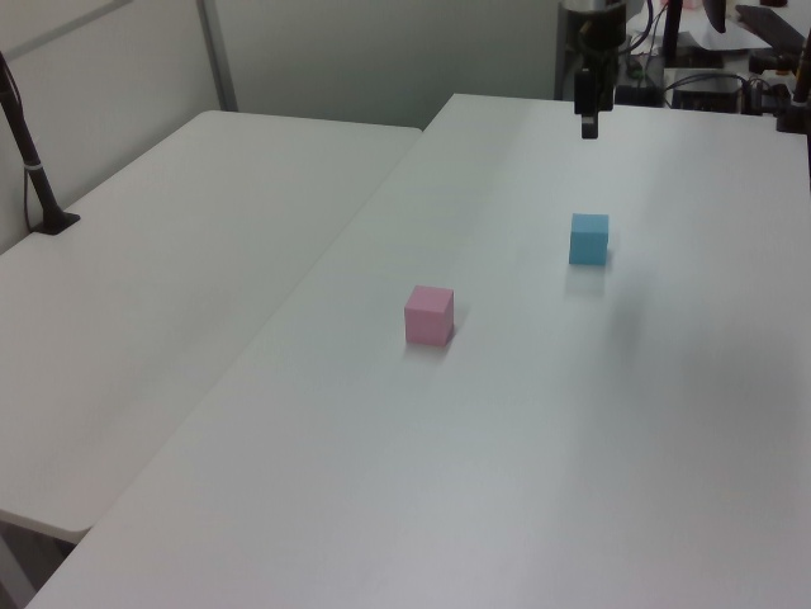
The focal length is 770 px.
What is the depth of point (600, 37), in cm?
100.0
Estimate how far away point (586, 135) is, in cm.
106.6
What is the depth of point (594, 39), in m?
1.00
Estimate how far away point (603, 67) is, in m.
1.04
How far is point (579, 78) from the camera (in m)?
1.01
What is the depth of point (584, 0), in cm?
97.1
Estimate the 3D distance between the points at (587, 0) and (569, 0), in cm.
2.6
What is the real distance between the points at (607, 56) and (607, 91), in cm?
7.0
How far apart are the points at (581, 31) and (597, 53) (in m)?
0.04
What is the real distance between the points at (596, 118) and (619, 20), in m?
0.13
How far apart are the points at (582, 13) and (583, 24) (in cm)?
1.4
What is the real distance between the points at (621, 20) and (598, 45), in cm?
4.1
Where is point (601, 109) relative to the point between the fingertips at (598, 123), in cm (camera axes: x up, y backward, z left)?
2.8, -3.2, -1.2
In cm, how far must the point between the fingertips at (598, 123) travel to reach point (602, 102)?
4.6
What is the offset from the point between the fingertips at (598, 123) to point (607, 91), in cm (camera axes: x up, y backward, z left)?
4.9, -1.2, -1.6
